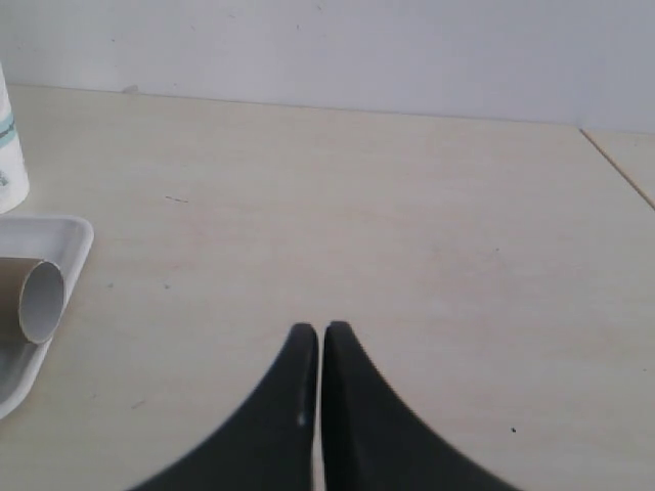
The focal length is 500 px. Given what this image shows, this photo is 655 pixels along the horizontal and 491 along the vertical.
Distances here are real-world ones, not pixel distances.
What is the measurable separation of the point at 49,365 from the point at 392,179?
354 mm

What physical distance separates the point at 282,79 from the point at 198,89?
11.4 centimetres

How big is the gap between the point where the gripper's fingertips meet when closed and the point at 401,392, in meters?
0.21

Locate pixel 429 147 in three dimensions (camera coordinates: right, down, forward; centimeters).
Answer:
(12.4, -9.4, 60.8)

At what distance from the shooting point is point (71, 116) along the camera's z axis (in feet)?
1.98

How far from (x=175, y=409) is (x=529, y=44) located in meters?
0.57

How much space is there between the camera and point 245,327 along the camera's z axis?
347mm

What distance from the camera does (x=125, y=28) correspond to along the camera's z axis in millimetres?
622

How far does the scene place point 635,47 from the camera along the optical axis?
2.038ft

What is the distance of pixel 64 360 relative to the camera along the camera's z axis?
31.3cm

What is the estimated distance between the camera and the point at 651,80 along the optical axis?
0.65 metres

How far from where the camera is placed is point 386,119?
0.67 meters

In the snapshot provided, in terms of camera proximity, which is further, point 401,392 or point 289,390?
point 401,392

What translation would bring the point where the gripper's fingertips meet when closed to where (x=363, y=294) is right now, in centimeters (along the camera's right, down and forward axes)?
(2.9, 2.0, 26.3)

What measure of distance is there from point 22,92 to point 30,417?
1.677 ft

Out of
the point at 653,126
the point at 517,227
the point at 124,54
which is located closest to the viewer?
the point at 517,227

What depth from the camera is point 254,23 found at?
24.21 inches

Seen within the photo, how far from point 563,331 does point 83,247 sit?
36.7cm

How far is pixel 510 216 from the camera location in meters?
0.49

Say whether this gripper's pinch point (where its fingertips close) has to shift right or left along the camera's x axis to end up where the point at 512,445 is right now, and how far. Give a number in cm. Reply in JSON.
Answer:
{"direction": "right", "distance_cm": 10.6}

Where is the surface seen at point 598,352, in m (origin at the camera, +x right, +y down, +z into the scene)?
(0.189, 0.088, 0.353)

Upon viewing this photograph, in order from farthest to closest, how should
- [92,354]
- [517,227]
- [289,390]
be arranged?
1. [517,227]
2. [92,354]
3. [289,390]

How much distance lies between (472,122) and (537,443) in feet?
1.56

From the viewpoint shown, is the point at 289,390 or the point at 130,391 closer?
the point at 289,390

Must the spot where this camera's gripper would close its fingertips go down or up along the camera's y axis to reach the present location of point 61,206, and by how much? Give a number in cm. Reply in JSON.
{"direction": "up", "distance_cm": 4.9}

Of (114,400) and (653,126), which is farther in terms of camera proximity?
(653,126)

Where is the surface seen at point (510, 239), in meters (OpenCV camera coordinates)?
(0.167, 0.013, 0.458)
